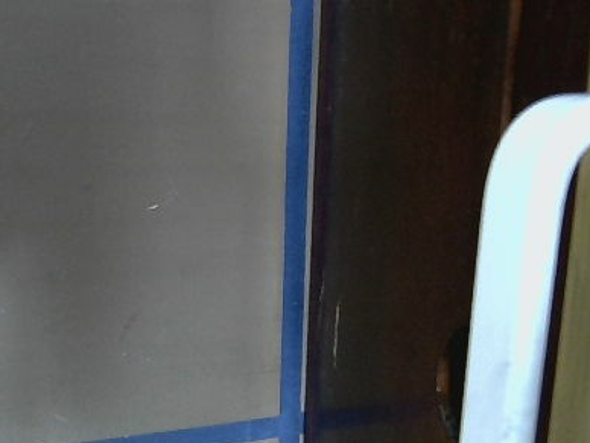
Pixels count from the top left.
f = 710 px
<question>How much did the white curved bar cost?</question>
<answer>I can't tell its price from a photo.</answer>
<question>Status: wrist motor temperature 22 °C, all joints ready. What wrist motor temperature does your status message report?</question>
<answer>22 °C</answer>
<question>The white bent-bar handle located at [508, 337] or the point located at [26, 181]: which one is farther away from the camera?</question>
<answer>The point located at [26, 181].</answer>
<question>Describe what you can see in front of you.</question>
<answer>On the left is a flat grey surface with a few light marks, bordered by blue strips along its right side and bottom. To the right is a dark brown area, with a smooth white bar that bends in a rounded corner in front of it. A strip of yellowish-brown surface shows at the far right edge.</answer>
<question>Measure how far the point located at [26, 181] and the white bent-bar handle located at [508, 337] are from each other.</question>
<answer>184mm.</answer>
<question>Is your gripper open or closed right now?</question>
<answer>Can't tell from this view</answer>
